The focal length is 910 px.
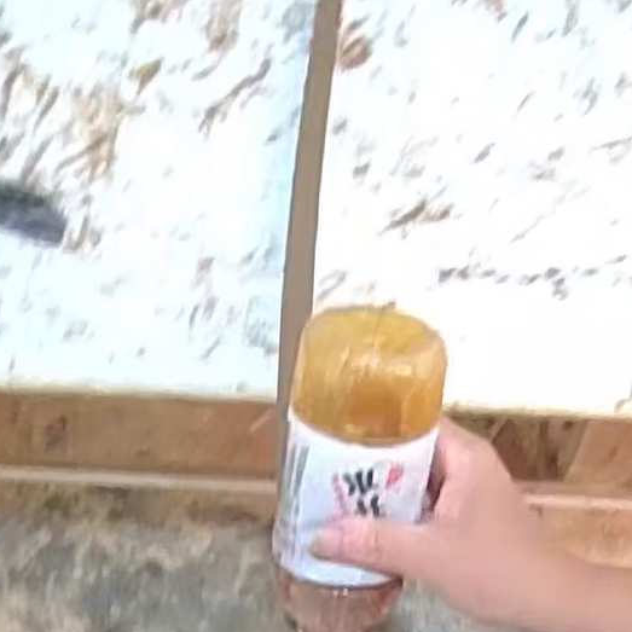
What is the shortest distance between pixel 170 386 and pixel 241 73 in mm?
237

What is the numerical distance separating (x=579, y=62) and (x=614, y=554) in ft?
2.42

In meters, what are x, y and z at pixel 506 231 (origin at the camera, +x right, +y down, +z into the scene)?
(0.133, -0.058, 0.626)

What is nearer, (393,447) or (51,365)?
(393,447)

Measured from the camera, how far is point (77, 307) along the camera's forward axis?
0.65 metres

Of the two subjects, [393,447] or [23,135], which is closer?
[393,447]

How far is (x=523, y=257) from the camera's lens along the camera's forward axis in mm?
617

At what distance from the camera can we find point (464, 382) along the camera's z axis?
1.948ft

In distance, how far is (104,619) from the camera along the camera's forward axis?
128.2cm

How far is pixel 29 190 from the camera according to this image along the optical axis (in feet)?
2.27

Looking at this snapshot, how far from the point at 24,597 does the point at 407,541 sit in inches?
42.50

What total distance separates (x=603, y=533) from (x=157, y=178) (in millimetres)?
793

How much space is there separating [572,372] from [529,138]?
6.82 inches

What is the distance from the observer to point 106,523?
132.8 centimetres

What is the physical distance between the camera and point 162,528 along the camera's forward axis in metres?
1.31

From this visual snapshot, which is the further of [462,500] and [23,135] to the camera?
[23,135]

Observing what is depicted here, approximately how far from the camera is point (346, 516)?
368 mm

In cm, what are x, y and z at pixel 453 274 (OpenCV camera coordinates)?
(9.5, -2.7, 62.1)

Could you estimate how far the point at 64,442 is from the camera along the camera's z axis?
134.8 centimetres

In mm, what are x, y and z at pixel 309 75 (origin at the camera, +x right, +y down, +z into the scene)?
(1, -169, 694)

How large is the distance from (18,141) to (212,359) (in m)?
0.22

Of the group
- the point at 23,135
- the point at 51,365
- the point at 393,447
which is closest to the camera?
the point at 393,447

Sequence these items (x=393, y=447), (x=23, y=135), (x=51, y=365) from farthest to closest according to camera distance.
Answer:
(x=23, y=135)
(x=51, y=365)
(x=393, y=447)
